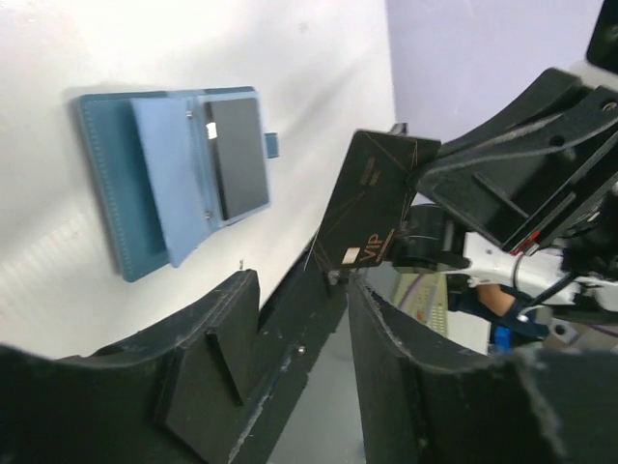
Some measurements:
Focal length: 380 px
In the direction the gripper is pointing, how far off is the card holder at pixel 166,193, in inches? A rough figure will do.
approximately 3 in

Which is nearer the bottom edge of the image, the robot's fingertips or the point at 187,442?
the point at 187,442

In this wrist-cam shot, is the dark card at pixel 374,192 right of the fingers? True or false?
true

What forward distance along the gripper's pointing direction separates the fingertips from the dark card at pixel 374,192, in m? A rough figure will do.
approximately 0.06 m

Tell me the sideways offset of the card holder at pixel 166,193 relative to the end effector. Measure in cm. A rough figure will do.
8 cm to the left

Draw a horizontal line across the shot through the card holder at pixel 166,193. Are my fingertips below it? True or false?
true

